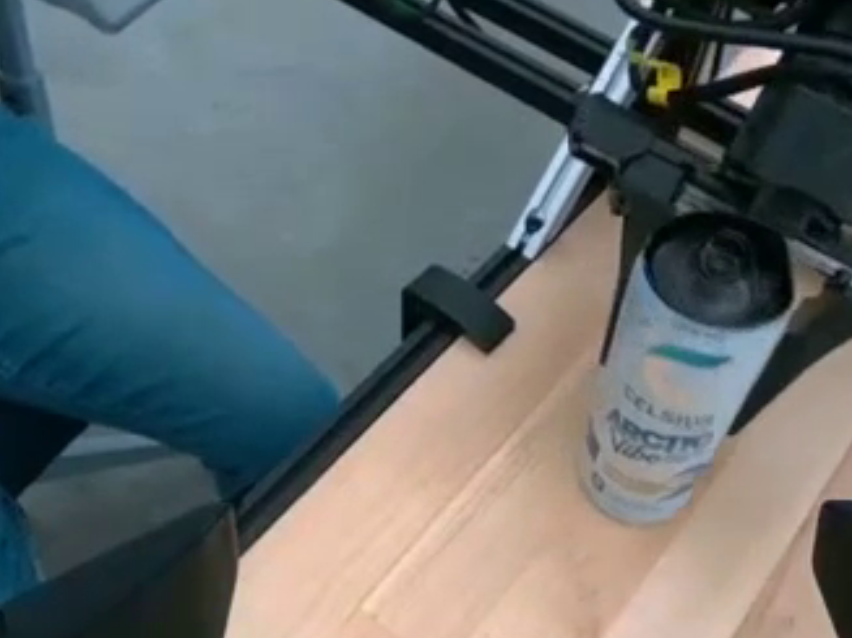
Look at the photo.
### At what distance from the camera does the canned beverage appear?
roughly 0.29 m

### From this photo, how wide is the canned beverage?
roughly 0.06 m

